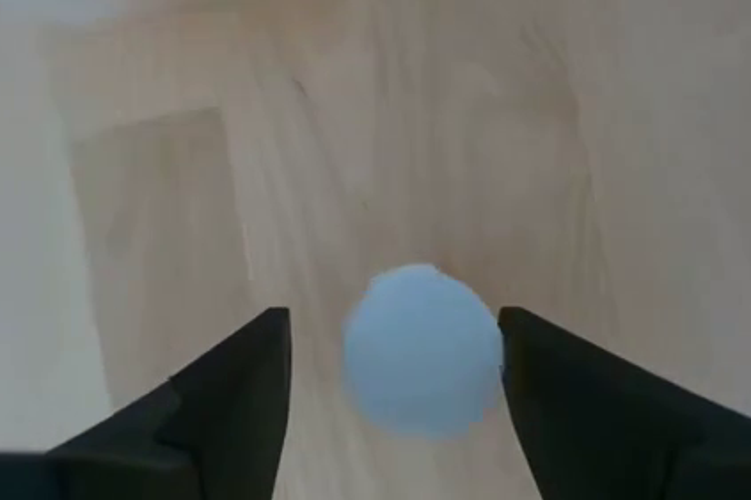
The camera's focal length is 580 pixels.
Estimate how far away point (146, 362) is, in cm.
15.7
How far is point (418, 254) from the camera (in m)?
0.145
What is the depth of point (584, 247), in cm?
13.8
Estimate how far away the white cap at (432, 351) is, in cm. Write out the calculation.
Actual span ~ 2.6 cm
Edges: (343, 351), (503, 351)
Span in pixels = 503 - 343 = 160 px
Depth = focal length * actual span / span in pixels = 580 * 2.6 / 160 = 9.4 cm
